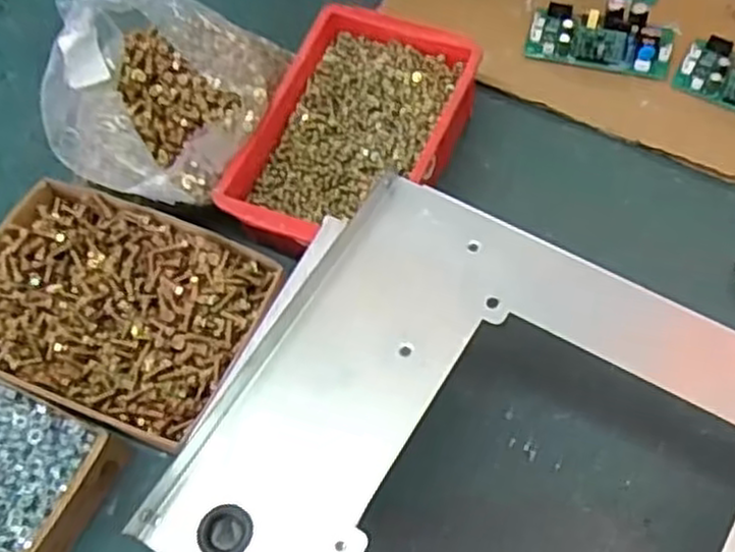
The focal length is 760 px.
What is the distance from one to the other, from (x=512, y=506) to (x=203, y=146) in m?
0.331

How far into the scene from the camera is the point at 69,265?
582 mm

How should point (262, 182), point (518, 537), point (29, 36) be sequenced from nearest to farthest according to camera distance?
1. point (518, 537)
2. point (262, 182)
3. point (29, 36)

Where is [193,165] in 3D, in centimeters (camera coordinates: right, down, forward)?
(-11.9, -7.6, 56.8)

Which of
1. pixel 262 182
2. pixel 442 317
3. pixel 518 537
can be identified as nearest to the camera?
pixel 442 317

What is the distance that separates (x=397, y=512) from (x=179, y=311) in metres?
0.202

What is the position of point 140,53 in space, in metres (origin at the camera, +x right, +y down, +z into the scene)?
(-0.167, -0.166, 0.628)

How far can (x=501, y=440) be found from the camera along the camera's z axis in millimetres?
495

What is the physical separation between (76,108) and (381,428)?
367 millimetres

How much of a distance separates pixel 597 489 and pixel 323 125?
336 millimetres

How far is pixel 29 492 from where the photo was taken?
0.526 meters

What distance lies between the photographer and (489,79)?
630mm

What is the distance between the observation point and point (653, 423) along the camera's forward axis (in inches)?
18.80

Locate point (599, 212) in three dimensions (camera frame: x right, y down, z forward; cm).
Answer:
(17.7, -4.9, 56.4)

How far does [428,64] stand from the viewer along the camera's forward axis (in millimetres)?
594

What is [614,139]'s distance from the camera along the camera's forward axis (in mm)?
594

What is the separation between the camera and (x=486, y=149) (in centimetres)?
60.8

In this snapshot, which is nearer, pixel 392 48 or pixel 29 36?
pixel 392 48

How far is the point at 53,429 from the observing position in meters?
0.531

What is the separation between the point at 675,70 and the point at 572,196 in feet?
0.462

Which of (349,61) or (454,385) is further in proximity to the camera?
(349,61)

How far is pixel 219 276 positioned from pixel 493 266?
0.221m

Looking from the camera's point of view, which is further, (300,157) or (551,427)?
(300,157)
